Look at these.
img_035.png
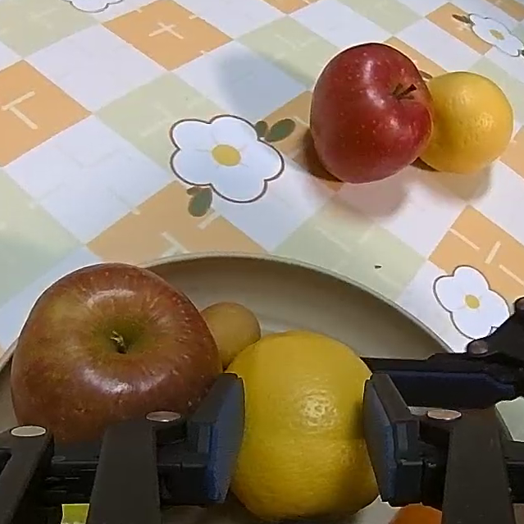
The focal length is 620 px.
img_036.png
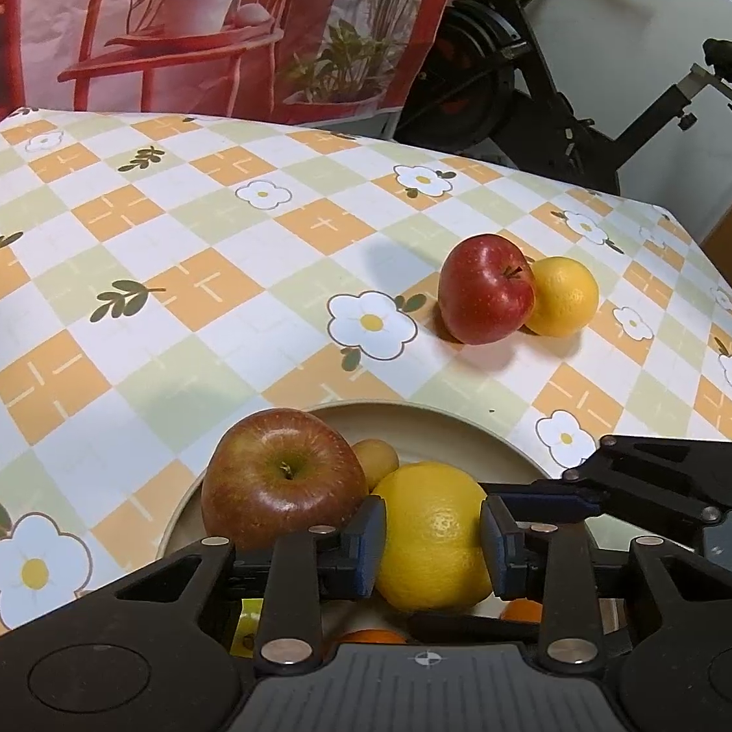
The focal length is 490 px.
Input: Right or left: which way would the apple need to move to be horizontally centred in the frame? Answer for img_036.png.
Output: Left.
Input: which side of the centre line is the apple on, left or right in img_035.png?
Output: Right.
